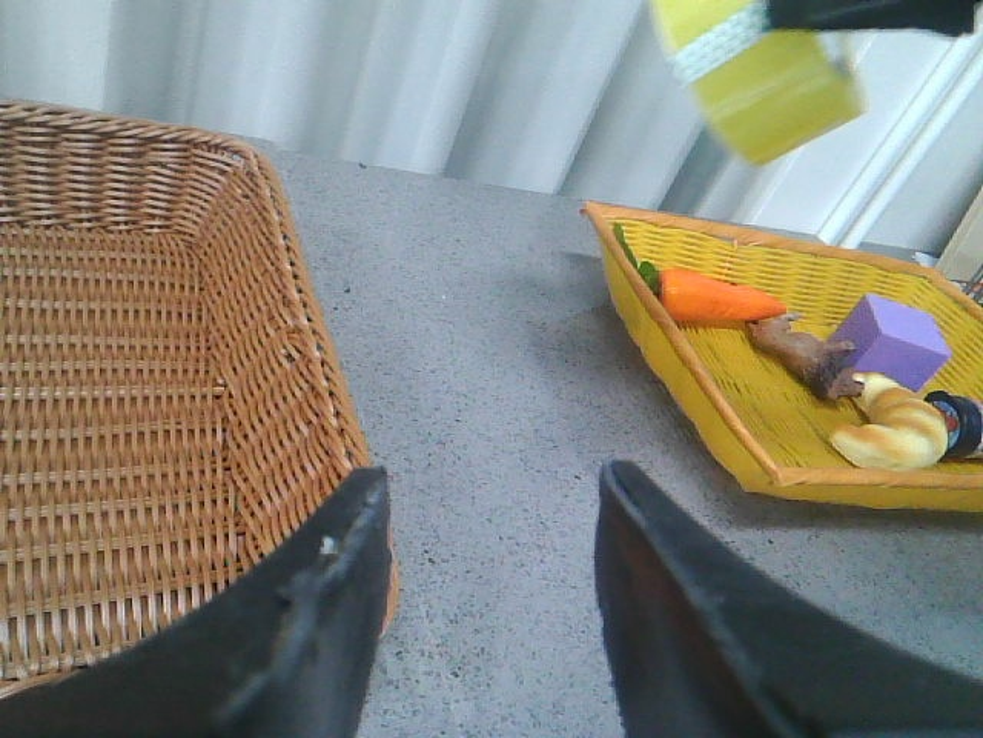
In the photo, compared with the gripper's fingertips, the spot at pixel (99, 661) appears lower.
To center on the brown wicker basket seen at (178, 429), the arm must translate left.
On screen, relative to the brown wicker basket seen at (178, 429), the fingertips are lower.
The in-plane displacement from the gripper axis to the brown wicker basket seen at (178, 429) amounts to 5.4 in to the left and 3.4 in down.
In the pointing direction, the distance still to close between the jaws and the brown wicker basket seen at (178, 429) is 8.2 in.
